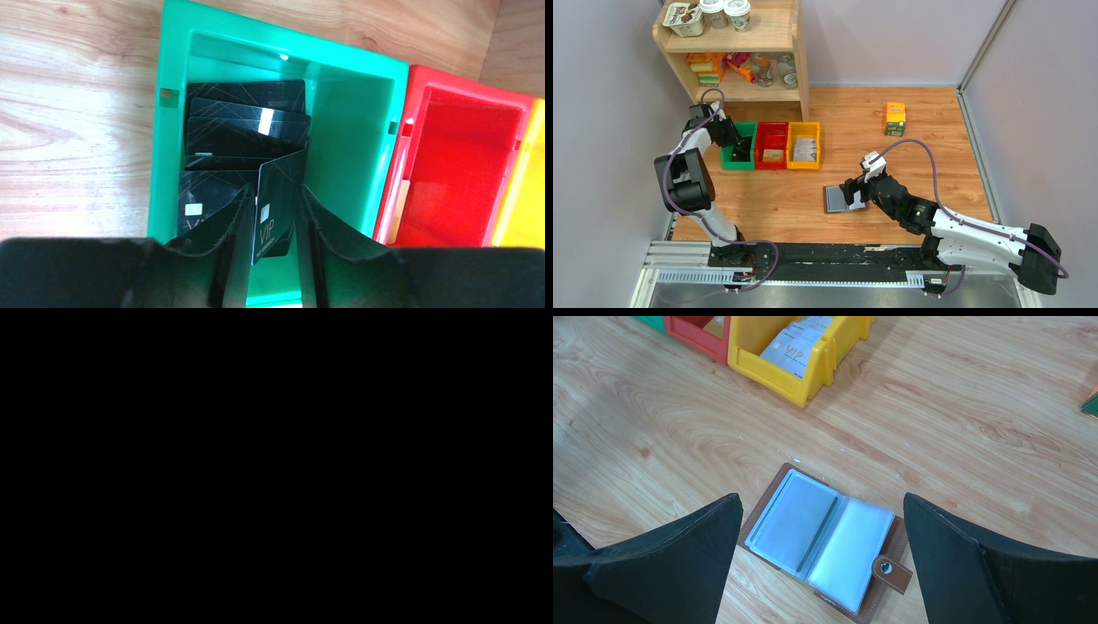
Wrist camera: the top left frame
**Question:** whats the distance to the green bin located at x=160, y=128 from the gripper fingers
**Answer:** 6.8 cm

